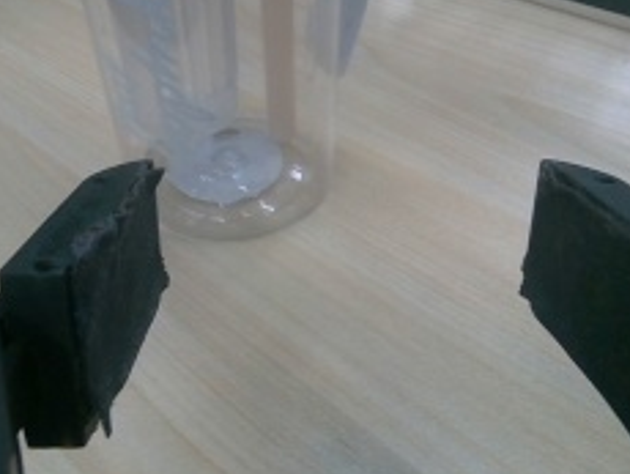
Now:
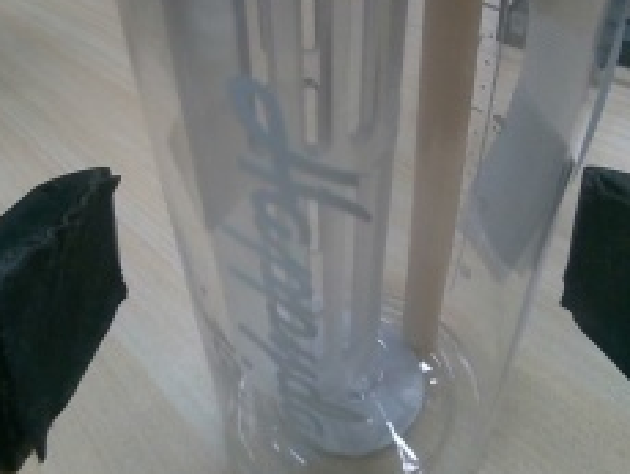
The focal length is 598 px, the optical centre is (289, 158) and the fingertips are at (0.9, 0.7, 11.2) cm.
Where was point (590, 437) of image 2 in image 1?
[402, 189]
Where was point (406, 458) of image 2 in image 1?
[265, 203]
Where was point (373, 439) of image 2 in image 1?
[240, 191]
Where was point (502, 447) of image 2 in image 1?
[336, 195]
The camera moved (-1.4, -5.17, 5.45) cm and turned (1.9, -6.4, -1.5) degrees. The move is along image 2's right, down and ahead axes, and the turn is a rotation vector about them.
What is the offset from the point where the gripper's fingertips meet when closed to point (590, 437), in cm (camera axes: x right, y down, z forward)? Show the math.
Match in image 1: (402, 189)
Lens distortion: small
Without the rotation = (402, 189) rotated by (-1.9, 6.4, 1.5) degrees = (472, 214)
Parallax in y = 214 - 437 = -223 px
Pixels from centre = 214 - 158 = 56 px
Depth = (focal length × move down - pixels from centre × move ahead) / parallax = (598 × (-5.17) - 56 × 5.45) / (-223) = (-3091.66 - 305.2) / (-223) = -3396.86 / (-223) = 15.2 cm
Right of the camera = (x - centre x) × depth / focal length = (590 - 289) × 15.2 / 598 = 7.7 cm
Down from the camera = (y - centre y) × depth / focal length = (437 - 158) × 15.2 / 598 = 7.1 cm
From the fingertips = (right, down, depth) - fingertips = (7.7, 7.1, 15.2) - (0.9, 0.7, 11.2) = (6.8, 6.4, 4.0) cm
Between the fingers? no
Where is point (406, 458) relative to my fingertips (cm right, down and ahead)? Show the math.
Match in image 1: (265, 203)
Lens distortion: small
Without the rotation = (265, 203) rotated by (-1.9, 6.4, 1.5) degrees = (330, 223)
Parallax in y = 223 - 458 = -235 px
Pixels from centre = 223 - 158 = 65 px
Depth = (focal length × move down - pixels from centre × move ahead) / parallax = (598 × (-5.17) - 65 × 5.45) / (-235) = (-3091.66 - 354.25) / (-235) = -3445.91 / (-235) = 14.7 cm
Right of the camera = (x - centre x) × depth / focal length = (406 - 289) × 14.7 / 598 = 2.9 cm
Down from the camera = (y - centre y) × depth / focal length = (458 - 158) × 14.7 / 598 = 7.4 cm
From the fingertips = (right, down, depth) - fingertips = (2.9, 7.4, 14.7) - (0.9, 0.7, 11.2) = (2.0, 6.7, 3.5) cm
Between the fingers? no
